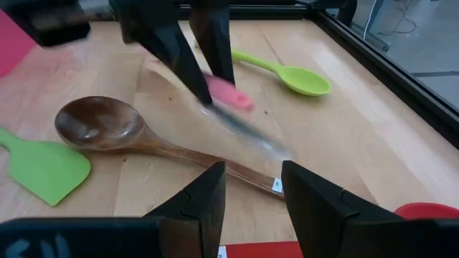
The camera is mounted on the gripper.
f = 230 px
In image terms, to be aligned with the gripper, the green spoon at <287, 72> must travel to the left.
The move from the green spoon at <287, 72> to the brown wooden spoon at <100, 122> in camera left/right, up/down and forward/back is 7.0 inches left, 2.5 inches down and 3.2 inches back.
